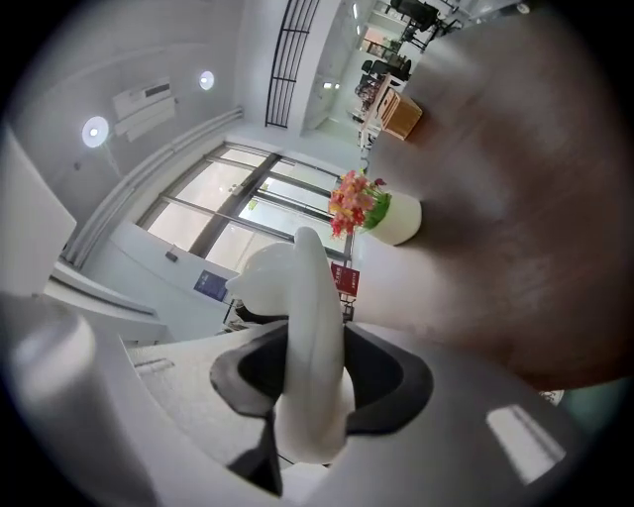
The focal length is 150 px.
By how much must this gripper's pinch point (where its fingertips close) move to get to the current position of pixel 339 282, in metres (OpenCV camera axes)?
(0.242, 0.351, 1.746)

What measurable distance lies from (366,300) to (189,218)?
326.4 cm

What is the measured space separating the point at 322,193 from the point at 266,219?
1.449 meters

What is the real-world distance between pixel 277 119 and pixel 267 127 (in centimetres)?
40.7

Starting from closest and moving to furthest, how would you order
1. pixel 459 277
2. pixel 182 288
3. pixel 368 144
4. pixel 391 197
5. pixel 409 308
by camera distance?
pixel 459 277
pixel 409 308
pixel 391 197
pixel 182 288
pixel 368 144

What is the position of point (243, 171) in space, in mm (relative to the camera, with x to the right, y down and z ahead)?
(-1870, -1907, 3164)

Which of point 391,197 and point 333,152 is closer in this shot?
point 391,197

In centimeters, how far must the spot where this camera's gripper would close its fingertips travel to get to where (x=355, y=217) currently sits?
20.0

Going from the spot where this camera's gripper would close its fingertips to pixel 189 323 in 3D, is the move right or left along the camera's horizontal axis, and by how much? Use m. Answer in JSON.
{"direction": "left", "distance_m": 1.566}

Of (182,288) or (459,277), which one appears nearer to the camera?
(459,277)

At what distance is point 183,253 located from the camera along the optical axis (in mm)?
1687

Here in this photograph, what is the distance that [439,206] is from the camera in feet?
0.770

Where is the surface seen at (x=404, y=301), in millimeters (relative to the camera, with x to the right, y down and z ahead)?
(156, 95, 250)

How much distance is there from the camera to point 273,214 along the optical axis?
2.812m

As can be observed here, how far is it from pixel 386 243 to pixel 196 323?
84.37 inches

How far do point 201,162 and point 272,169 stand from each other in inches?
76.47

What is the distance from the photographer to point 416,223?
263 millimetres

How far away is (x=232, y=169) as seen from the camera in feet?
10.201

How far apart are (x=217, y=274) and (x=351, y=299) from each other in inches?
70.34

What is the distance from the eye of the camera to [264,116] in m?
3.678

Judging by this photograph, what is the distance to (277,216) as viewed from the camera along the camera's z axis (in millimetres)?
2818

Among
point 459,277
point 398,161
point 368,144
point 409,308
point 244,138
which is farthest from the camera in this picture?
point 368,144

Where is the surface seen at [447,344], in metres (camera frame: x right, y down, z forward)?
(0.163, 0.120, 0.140)

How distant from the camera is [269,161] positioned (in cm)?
340.9

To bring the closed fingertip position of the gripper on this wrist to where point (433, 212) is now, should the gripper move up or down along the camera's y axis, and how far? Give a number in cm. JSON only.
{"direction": "up", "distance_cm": 12.7}

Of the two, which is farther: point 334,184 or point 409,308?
point 334,184

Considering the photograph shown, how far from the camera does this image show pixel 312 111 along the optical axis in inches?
152.78
